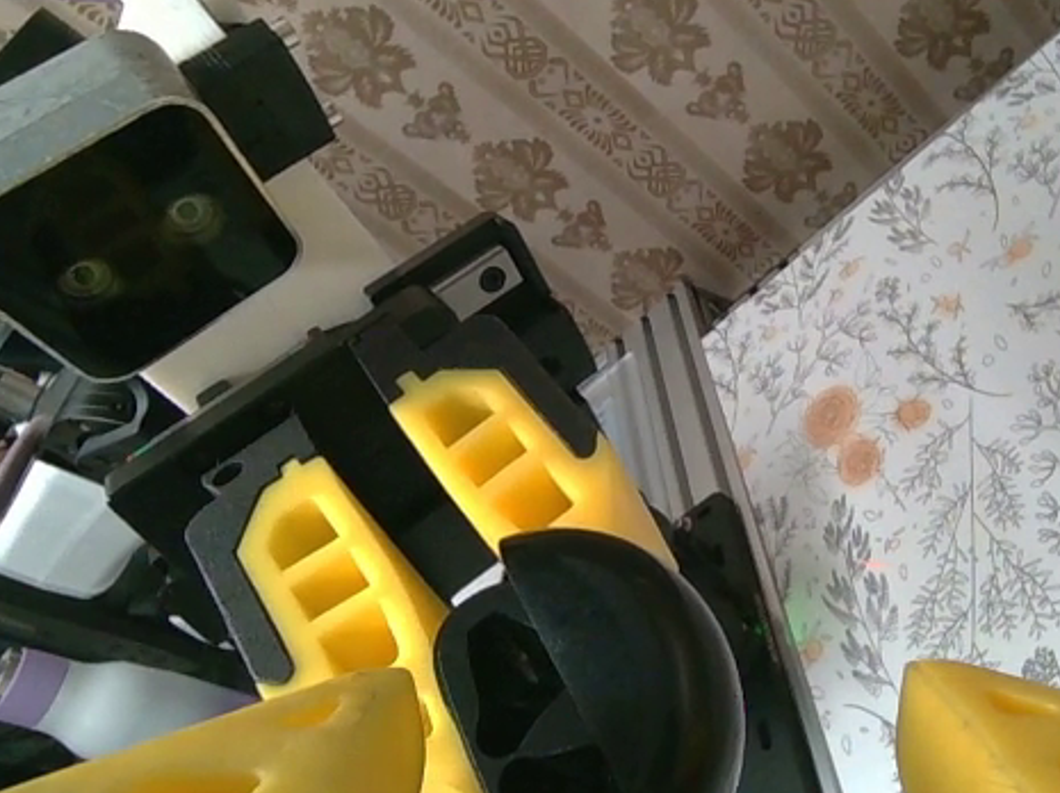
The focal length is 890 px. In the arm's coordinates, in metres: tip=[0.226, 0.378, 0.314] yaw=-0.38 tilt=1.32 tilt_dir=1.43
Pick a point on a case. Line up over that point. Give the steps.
Case: pixel (598, 730)
Where the gripper would land: (734, 738)
Offset right in the image ≈ -0.014 m
Offset up in the image ≈ 0.002 m
Image right, in the arm's axes = (cos(yaw), sin(yaw)) = (cos(-0.38), sin(-0.38)) = (0.929, -0.371)
Image up, in the arm's axes = (-sin(yaw), cos(yaw)) = (0.371, 0.929)
Move = offset right · image right + offset up · image up = -0.014 · (0.929, -0.371) + 0.002 · (0.371, 0.929) = (-0.012, 0.007) m
Goal = tip + move = (0.226, 0.378) + (-0.012, 0.007) = (0.214, 0.385) m
Distance to move = √((-0.012)² + 0.007²) = 0.014 m
Already lined up (within 0.02 m)? 0.014 < 0.02, so yes
